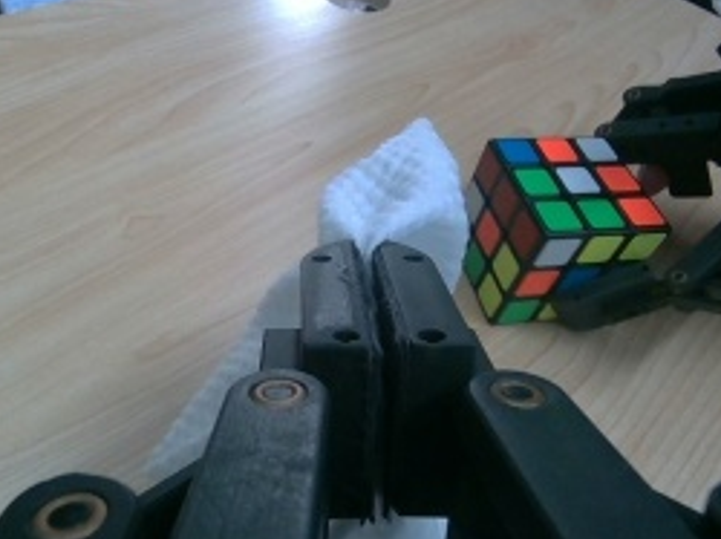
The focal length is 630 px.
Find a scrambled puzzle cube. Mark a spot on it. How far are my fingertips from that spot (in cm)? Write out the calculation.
Where the fingertips would meet: pixel (359, 310), depth ~ 11.2 cm
Scrambled puzzle cube: pixel (563, 217), depth ~ 23.0 cm
Forward = object depth - fingertip depth = 23.0 - 11.2 = 11.8 cm
Right of the fingertips ~ 8.7 cm
Down from the fingertips ~ -2.7 cm
Total distance = sqrt(forward**2 + right**2 + down**2) = sqrt(11.8**2 + 8.7**2 + (-2.7)**2) = 14.9 cm
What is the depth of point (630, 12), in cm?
47.8
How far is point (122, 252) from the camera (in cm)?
26.6
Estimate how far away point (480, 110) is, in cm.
36.6
